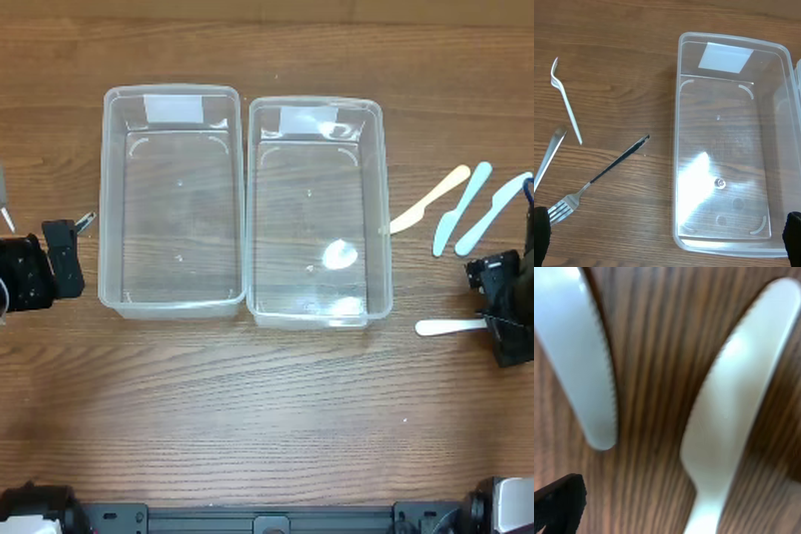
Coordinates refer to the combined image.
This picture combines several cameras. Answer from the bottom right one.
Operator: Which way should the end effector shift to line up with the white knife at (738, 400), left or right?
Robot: Right.
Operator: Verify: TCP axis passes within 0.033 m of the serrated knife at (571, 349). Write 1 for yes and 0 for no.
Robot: 0
